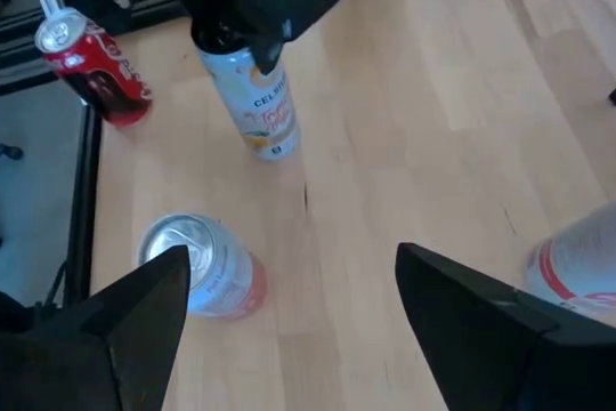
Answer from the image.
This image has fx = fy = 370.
Is the gripper's aim off the slim silver beverage can near column 254, row 93 by no more than 2 cm? Answer in JSON.
Answer:
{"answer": false}
How far off is the red-and-silver can near column 84, row 58 from the hand's fingertips? (Unit: cm) Answer in JSON.
Answer:
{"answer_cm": 33.3}
tcp to the slim silver beverage can near column 254, row 93 along the approach axis, how far
(Unit: cm) Answer in JSON.
Answer:
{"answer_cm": 20.1}
how far do I still have to push forward to be even with the white can near column 576, row 260
(Unit: cm) Answer in JSON.
Answer:
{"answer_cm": 10.1}
can u tell if the white can near column 576, row 260 is left or right of gripper
Answer in JSON.
Answer:
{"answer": "right"}
